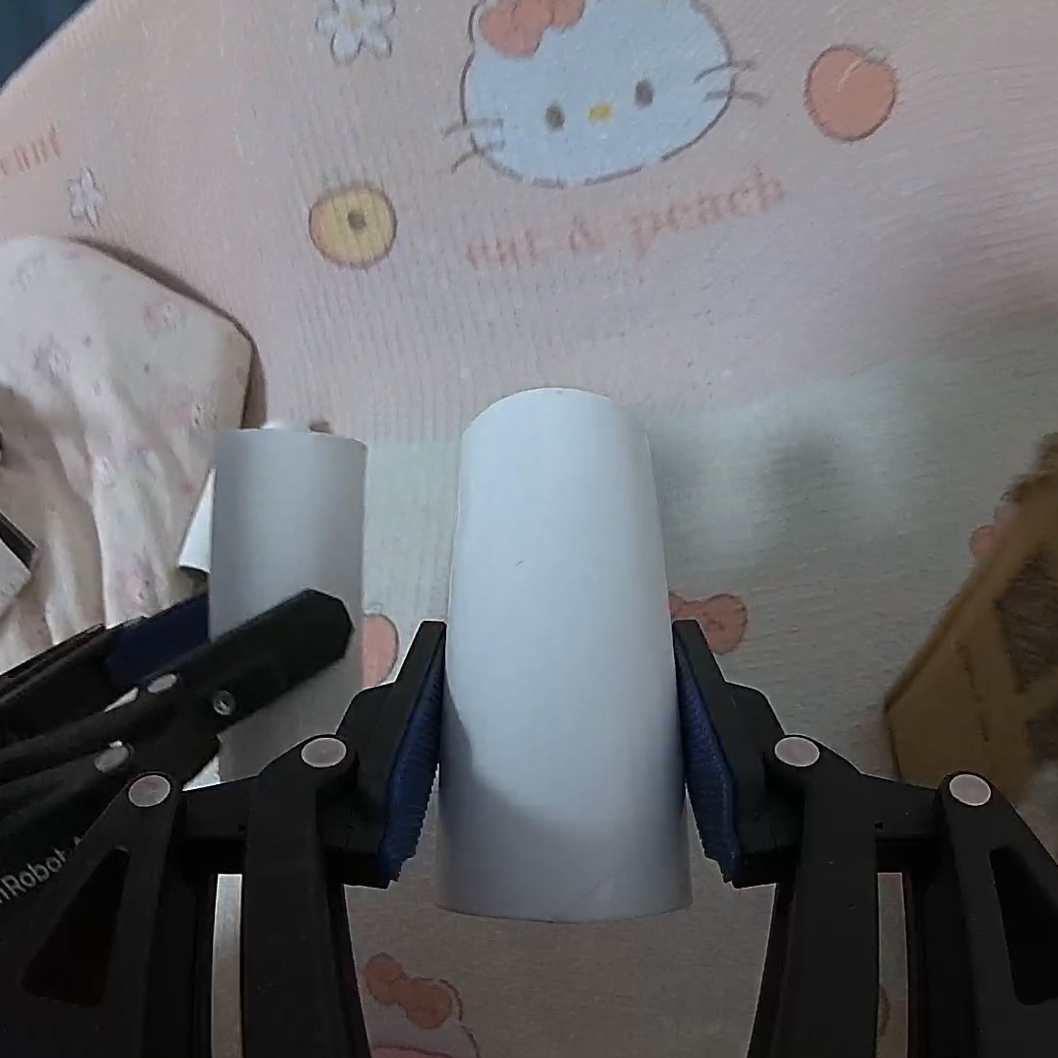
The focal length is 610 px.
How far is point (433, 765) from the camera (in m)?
0.095
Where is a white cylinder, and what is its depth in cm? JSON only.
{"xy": [562, 823], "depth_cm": 8.3}
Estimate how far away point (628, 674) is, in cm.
9.8
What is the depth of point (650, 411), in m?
0.400
